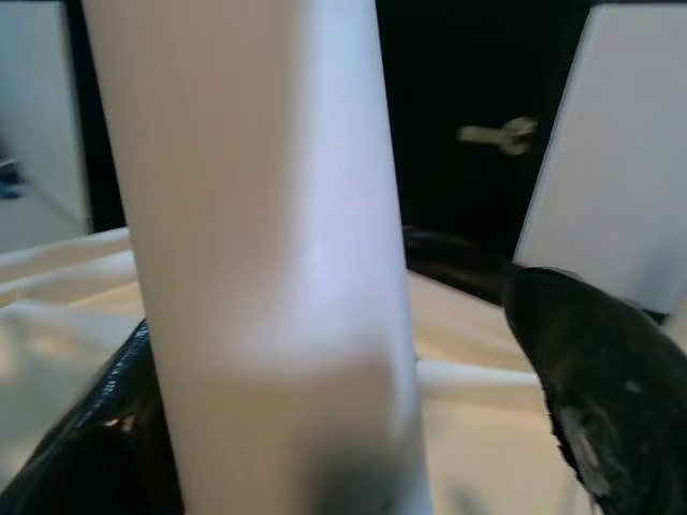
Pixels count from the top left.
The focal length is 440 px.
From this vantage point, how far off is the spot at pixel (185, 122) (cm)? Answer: 5.6cm.
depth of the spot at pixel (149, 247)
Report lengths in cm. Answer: 6.0cm.
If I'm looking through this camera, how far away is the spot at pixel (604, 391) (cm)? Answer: 6.4cm.
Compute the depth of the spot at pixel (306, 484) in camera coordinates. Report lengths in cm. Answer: 6.0cm.
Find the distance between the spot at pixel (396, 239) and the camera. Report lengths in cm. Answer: 7.1cm.
